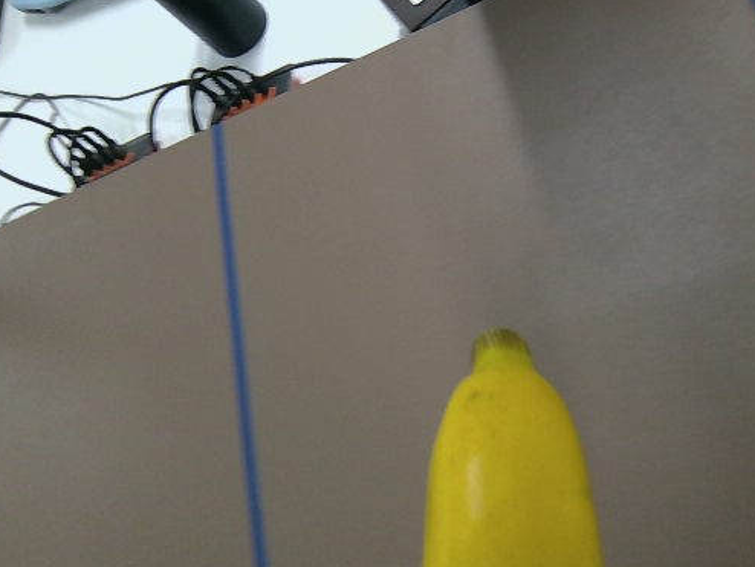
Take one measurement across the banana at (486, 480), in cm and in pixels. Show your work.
True size ≈ 3.3 cm
Edges: (428, 480), (587, 480)
Size in the image = 587 − 428 = 159 px
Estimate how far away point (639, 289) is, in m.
0.399
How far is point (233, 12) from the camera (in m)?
0.690
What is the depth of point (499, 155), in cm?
46.1
